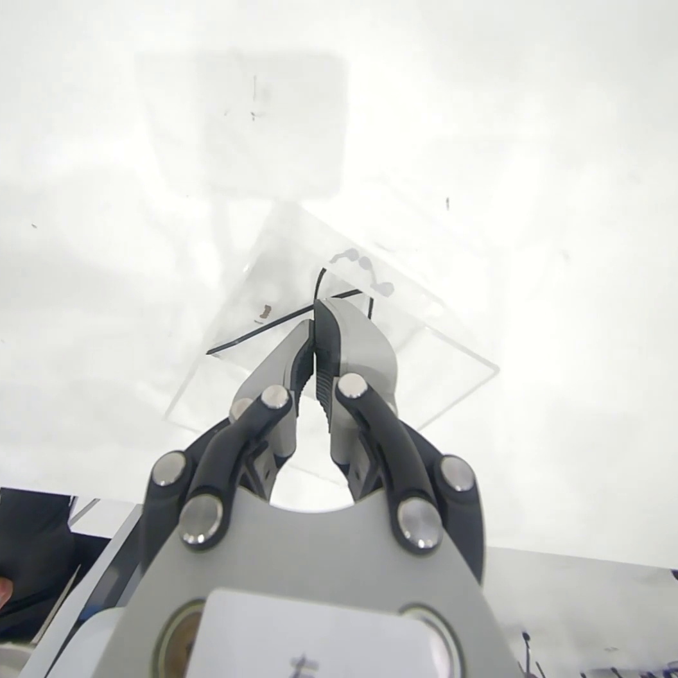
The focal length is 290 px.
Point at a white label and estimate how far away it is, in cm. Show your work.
Location: (264, 636)
Endpoints: (198, 633), (435, 633)
Apparent size = 435 - 198 = 237 px
Physical size: about 3.8 cm
Distance = focal length * physical size / apparent size = 290 * 3.8 / 237 = 4.6 cm
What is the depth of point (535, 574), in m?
1.783
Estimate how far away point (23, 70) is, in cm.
9.1
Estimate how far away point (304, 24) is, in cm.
8.4
